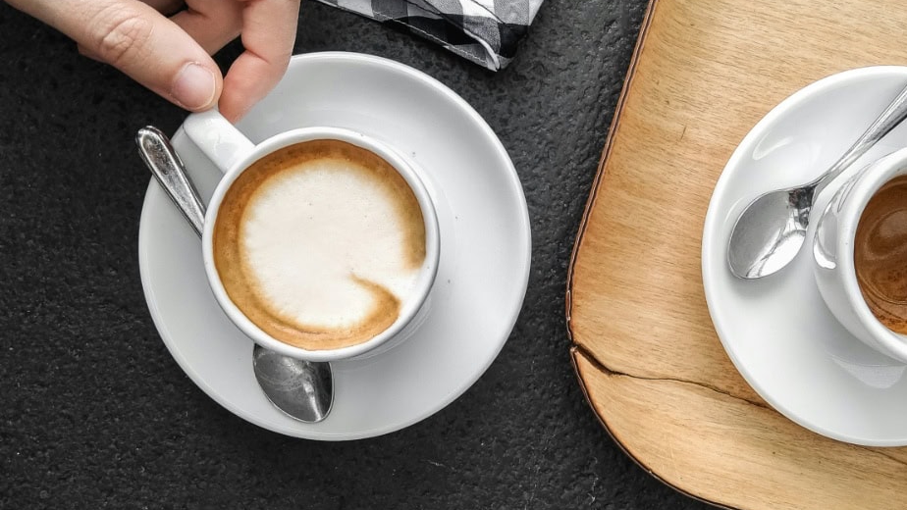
For my lab report, what is the width of the white coffee cup @ <247, 155>? (Unit: inches) Leave out the unit.
2.8
Need the metal spoon @ <267, 366>'s length. (Unit: inches) Leave out the unit.
4.6
width of the espresso cup @ <316, 237>? (Unit: inches) Leave out the unit.
3.0
Would you mind estimating how wide the white saucer @ <460, 268> is? (Unit: inches) Leave out the unit.
5.2
What's the depth of the white saucer @ <460, 268> in this frame? (Unit: inches) Leave out the unit.
14.8
